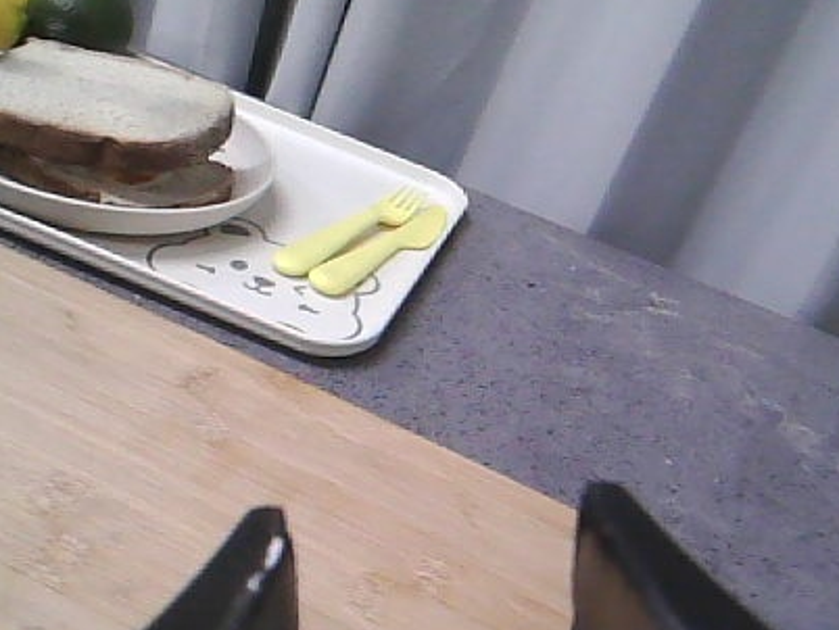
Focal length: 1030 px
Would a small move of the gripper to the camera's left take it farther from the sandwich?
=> no
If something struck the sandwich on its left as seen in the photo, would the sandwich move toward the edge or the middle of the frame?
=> the middle
